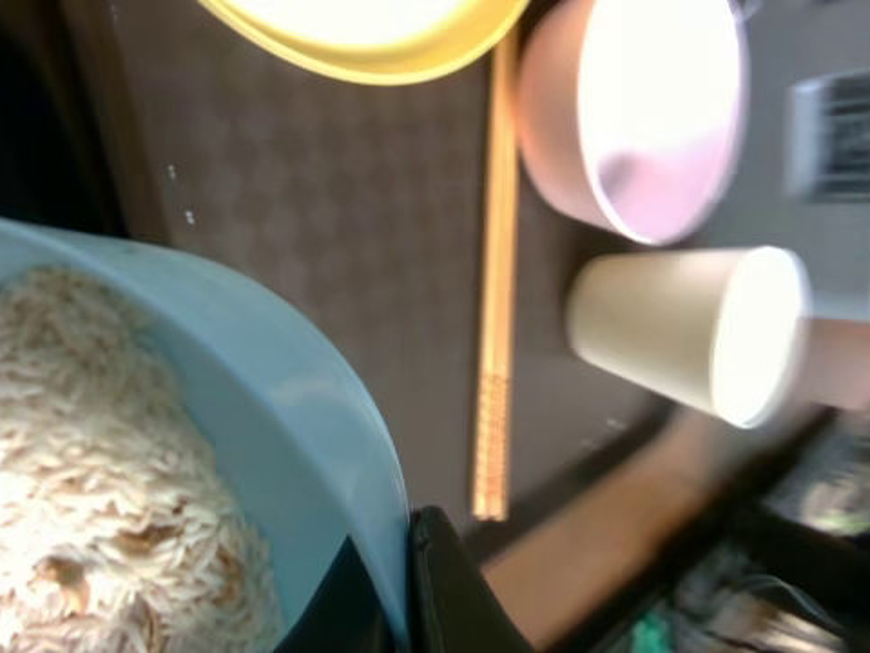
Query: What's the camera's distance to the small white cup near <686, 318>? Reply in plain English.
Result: It's roughly 9.7 inches from the lens.
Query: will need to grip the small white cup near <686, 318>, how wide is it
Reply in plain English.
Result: I'd say 2.6 inches.
